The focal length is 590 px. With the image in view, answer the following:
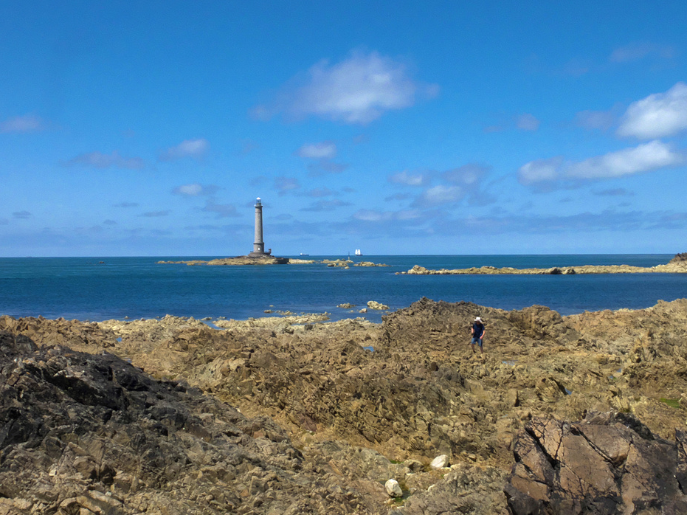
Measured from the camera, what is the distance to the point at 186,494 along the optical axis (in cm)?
929

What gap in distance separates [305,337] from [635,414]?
774 inches

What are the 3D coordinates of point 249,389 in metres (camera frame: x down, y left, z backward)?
(4.00, 2.81, -17.79)

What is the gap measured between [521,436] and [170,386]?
9.33 meters

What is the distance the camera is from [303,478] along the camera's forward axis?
10.6 metres

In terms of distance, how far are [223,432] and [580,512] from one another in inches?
293

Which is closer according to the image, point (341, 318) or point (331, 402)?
point (331, 402)

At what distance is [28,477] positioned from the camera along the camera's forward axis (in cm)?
855

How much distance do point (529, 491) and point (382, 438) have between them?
24.1ft

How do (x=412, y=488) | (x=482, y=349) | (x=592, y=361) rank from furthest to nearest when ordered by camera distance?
(x=482, y=349) → (x=592, y=361) → (x=412, y=488)

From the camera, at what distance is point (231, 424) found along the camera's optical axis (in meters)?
13.3

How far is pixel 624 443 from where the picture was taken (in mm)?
7961

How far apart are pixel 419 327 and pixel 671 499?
970 inches

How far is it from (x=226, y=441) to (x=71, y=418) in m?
2.90

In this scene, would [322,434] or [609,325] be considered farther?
[609,325]

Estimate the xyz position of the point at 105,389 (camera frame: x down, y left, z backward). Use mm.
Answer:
(2608, 4630, -11656)

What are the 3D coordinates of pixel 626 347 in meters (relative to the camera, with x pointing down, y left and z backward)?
(4.19, -12.91, -26.75)

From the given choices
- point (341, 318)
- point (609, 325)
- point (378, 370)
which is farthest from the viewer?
point (341, 318)

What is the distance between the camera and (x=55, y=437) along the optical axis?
31.6 feet

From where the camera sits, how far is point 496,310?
115 ft

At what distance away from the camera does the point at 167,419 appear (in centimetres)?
1190

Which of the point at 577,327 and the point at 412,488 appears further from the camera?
the point at 577,327

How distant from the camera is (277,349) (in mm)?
22873
